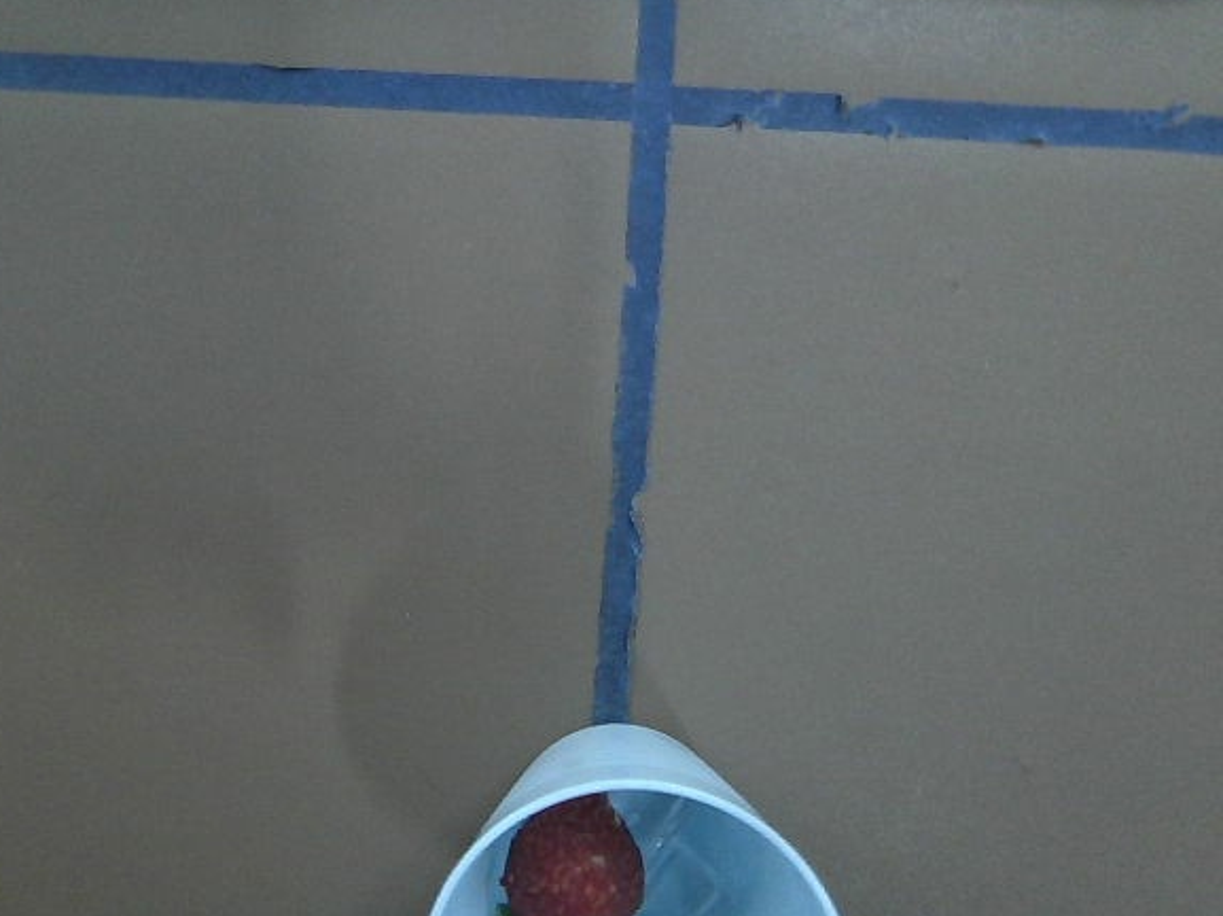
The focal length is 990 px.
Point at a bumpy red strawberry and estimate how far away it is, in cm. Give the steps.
Position in the image: (571, 872)
Endpoints: (505, 912), (636, 846)
Apparent size = √((636 - 505)² + (912 - 846)²) = 147 px
Actual size ≈ 3.4 cm
Distance = focal length × actual size / apparent size = 990 × 3.4 / 147 = 22.9 cm
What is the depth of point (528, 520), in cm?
25.6
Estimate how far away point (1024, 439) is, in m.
0.252
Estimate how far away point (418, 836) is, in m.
0.258
